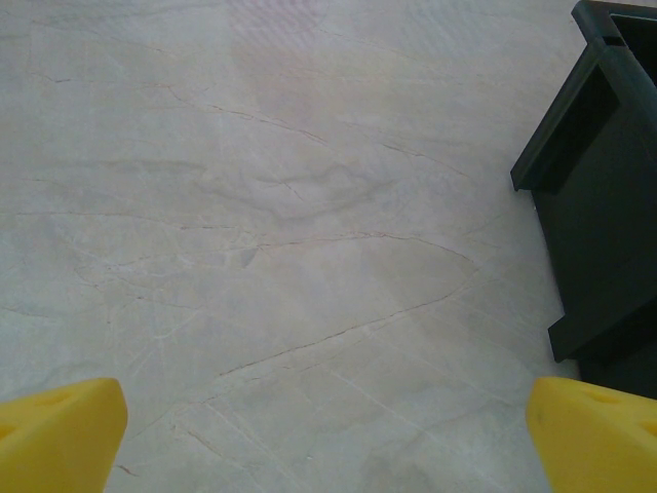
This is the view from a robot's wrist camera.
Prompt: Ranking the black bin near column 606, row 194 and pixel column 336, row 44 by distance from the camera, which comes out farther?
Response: pixel column 336, row 44

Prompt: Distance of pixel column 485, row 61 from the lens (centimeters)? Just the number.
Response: 28.6

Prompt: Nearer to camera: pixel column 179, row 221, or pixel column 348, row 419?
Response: pixel column 348, row 419

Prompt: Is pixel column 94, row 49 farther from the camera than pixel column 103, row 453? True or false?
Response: true

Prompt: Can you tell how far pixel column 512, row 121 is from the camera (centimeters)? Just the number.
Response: 24.5

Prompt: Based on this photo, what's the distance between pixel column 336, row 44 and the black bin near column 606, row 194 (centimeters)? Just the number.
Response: 21.1

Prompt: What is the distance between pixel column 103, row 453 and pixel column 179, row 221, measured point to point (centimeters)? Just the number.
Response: 11.8

